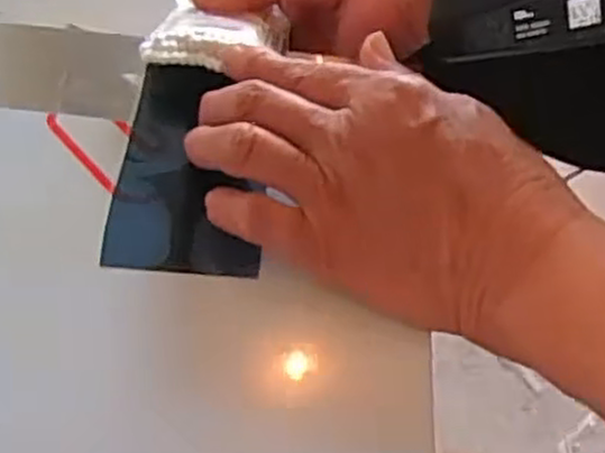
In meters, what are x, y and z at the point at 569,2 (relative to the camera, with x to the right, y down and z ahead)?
(0.098, -0.082, 0.314)

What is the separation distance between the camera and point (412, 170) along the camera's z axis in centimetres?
28.5

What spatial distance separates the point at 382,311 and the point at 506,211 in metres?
0.058

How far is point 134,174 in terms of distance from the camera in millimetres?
334

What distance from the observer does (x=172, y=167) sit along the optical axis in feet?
1.107

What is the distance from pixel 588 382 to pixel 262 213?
121mm

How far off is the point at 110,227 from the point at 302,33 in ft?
0.507

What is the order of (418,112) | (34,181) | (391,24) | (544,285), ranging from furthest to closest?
(391,24) > (34,181) > (418,112) > (544,285)

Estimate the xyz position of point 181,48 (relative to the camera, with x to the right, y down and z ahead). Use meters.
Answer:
(-0.052, -0.076, 0.353)

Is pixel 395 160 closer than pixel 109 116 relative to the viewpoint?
Yes

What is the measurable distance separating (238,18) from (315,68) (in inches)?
3.35

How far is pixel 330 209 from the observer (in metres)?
0.294

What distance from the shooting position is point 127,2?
4.026ft

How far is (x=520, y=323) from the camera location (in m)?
0.270

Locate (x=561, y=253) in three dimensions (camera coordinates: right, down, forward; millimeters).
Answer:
(82, 9, 270)

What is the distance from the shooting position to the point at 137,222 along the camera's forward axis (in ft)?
1.051

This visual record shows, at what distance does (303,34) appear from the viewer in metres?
0.414

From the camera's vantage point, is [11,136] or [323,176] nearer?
[323,176]

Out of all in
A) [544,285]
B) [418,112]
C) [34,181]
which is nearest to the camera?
[544,285]

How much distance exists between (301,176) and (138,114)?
3.89 inches

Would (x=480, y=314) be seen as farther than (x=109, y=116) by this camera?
No

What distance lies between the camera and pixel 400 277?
29.8cm

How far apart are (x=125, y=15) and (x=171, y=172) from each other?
3.179ft
